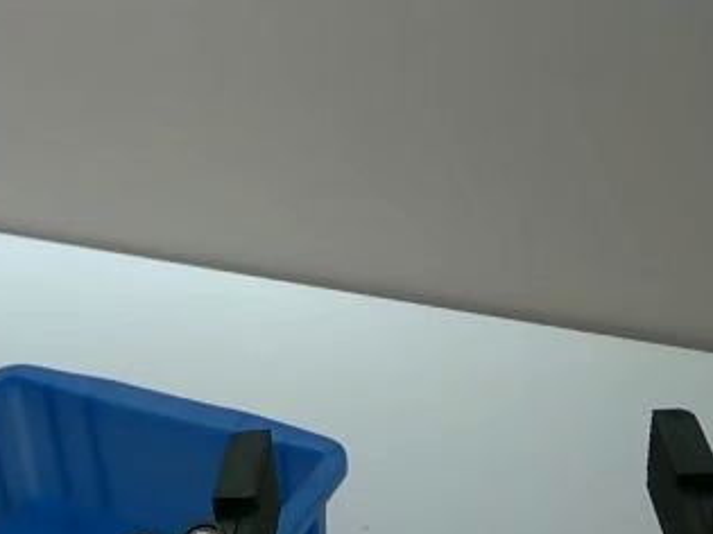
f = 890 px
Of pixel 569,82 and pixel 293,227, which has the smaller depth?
Pixel 569,82
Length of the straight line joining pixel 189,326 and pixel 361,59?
21.0 cm
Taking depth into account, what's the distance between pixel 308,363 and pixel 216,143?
18.7 cm
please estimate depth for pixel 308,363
56.1 cm
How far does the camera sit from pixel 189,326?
60.5 cm
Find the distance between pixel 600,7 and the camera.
50.6 cm
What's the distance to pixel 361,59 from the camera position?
58.1 cm
